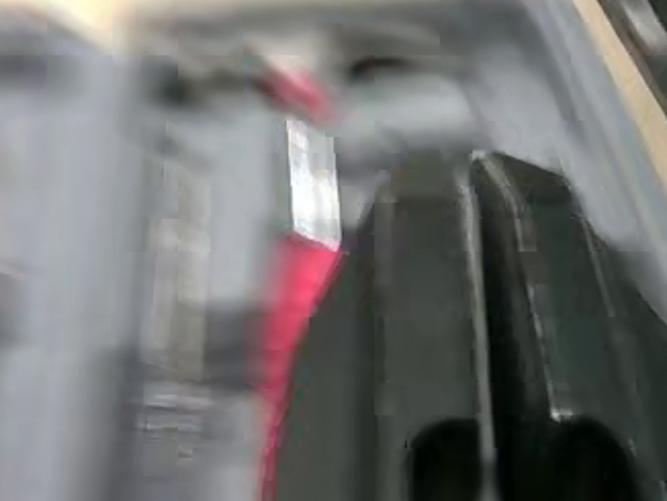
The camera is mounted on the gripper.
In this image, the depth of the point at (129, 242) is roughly 18.7 centimetres.
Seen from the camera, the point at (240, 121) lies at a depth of 20.1 centimetres.
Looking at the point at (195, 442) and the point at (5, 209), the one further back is the point at (5, 209).
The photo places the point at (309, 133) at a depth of 19.6 centimetres.
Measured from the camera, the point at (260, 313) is 17.6 centimetres away.
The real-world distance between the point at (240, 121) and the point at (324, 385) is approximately 14.5 centimetres.
